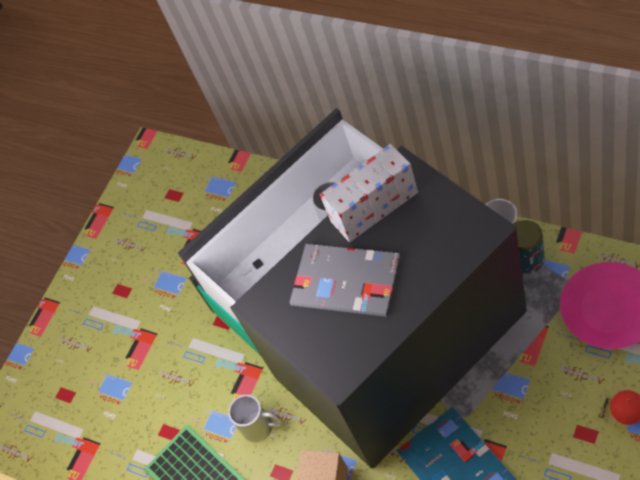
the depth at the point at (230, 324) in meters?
2.35 m
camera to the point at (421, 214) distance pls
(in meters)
2.04 m
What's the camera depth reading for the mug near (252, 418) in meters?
2.28 m
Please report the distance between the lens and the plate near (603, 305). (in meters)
2.23 m
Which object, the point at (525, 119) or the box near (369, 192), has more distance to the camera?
the point at (525, 119)
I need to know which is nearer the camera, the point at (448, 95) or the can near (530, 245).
the can near (530, 245)
